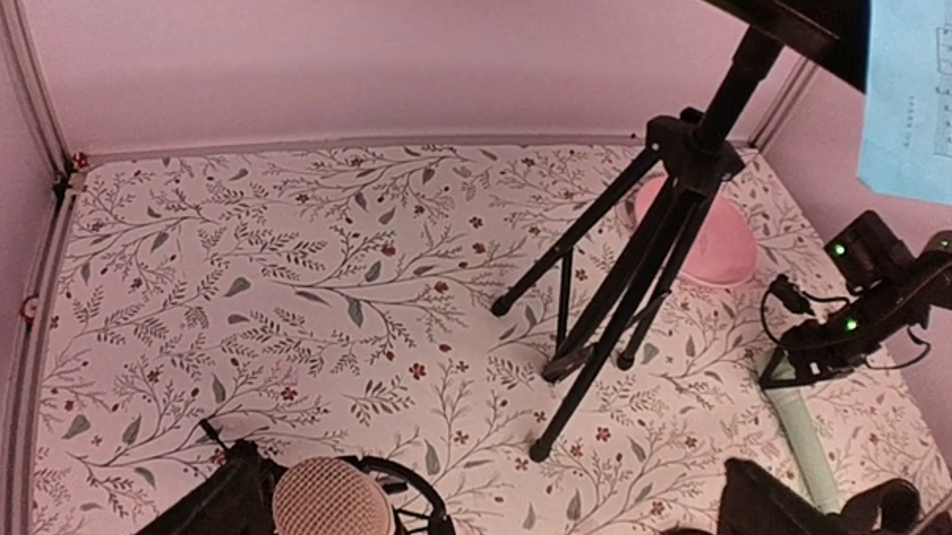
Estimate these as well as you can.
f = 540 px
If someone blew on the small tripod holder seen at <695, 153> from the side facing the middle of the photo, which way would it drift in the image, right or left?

right

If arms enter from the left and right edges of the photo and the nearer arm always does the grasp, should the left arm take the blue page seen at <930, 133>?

no

